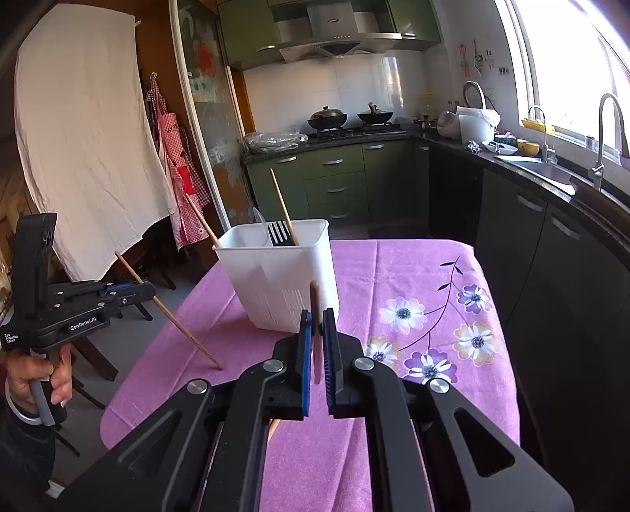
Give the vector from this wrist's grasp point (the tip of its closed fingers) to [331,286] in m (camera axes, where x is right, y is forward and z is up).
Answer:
(0.023, 0.181, 0.002)

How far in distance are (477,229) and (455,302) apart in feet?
2.851

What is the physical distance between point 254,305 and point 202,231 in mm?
1082

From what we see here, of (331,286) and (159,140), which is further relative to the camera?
(159,140)

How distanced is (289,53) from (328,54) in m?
0.353

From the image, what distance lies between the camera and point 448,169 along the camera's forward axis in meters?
1.125

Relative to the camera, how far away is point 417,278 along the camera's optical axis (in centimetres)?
39.7

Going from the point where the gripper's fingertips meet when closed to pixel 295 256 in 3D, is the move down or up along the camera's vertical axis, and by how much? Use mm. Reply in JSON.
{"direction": "up", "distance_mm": 40}

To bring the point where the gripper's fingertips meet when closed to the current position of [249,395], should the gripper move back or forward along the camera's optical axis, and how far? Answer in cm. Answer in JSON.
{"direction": "back", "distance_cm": 6.3}

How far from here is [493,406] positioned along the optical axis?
0.183 m

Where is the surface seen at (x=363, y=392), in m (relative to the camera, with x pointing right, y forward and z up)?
(0.017, 0.071, -0.044)

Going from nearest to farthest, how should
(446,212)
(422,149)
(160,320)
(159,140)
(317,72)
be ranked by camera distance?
(159,140) < (446,212) < (422,149) < (160,320) < (317,72)

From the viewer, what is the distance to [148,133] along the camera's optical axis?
958 millimetres

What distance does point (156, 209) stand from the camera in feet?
3.694

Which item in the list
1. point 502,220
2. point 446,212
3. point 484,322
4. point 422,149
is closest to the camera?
point 484,322

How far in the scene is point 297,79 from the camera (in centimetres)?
172.1

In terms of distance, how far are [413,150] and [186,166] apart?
1.534 metres

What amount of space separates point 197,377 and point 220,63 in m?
2.003

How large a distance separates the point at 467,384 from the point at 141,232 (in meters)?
1.307

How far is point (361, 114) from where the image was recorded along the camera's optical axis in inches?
66.12

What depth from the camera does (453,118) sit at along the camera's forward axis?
107.5 cm

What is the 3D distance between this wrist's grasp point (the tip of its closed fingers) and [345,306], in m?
0.260

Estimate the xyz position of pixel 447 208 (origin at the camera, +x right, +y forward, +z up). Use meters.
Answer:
(0.803, 1.267, 0.306)

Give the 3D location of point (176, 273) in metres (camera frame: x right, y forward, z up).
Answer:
(-1.292, 2.035, -0.129)

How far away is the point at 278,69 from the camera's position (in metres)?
1.669

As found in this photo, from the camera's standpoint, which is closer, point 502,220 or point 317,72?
point 502,220

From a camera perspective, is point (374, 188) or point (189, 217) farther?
point (374, 188)
